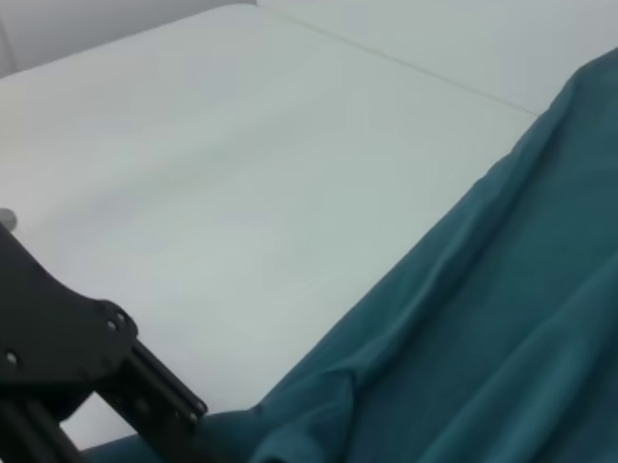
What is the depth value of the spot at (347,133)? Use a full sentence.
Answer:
The distance from the camera to the spot at (347,133) is 0.639 m.
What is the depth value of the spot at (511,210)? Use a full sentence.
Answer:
The distance from the camera to the spot at (511,210) is 0.519 m.
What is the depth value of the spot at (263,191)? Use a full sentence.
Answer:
The distance from the camera to the spot at (263,191) is 0.592 m.
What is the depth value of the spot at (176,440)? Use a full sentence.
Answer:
The distance from the camera to the spot at (176,440) is 0.366 m.
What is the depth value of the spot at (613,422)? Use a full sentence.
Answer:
The distance from the camera to the spot at (613,422) is 0.371 m.
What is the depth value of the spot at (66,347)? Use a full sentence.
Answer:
The distance from the camera to the spot at (66,347) is 0.340 m.
